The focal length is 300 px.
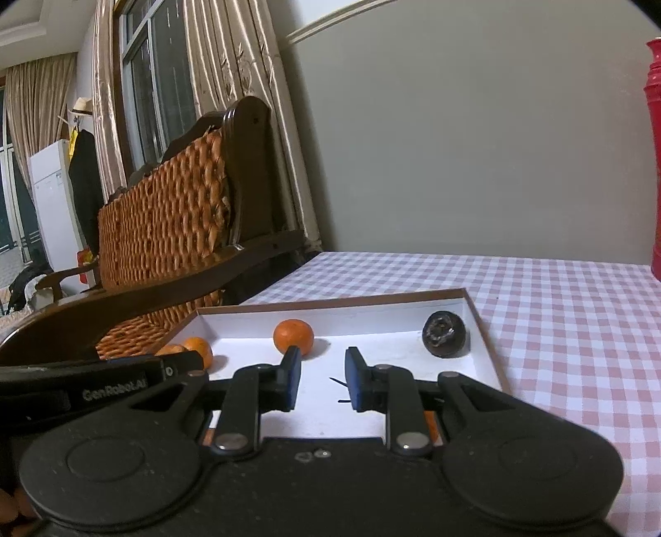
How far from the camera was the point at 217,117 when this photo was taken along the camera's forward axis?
2.140 ft

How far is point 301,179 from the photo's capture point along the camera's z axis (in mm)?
660

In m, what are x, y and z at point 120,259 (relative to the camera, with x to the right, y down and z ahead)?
(-0.898, -0.091, 1.164)

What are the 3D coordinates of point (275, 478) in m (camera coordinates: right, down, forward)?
(-0.008, 0.036, 0.047)

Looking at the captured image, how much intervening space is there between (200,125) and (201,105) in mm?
74

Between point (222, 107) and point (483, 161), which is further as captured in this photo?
point (222, 107)

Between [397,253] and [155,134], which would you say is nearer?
[397,253]

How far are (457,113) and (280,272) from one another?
470 millimetres

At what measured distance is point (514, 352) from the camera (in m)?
0.239

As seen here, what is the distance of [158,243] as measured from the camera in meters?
0.845

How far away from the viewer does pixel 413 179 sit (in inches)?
21.40

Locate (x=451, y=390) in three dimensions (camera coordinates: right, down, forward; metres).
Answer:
(0.037, 0.032, 0.079)

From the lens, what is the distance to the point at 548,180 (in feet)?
1.261

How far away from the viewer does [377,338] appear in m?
0.313

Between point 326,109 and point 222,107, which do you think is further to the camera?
point 222,107

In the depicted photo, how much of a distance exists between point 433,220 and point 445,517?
567 mm

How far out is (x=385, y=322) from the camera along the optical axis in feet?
1.029

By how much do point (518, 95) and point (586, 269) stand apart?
0.973 feet

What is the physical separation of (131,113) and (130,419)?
2.114m

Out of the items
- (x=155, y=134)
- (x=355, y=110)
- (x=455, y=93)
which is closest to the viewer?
(x=455, y=93)

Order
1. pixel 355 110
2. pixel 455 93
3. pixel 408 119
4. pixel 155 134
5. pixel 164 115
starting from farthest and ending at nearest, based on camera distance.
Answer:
1. pixel 155 134
2. pixel 164 115
3. pixel 355 110
4. pixel 408 119
5. pixel 455 93

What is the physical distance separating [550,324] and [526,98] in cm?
36.6

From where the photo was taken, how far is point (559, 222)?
15.58 inches
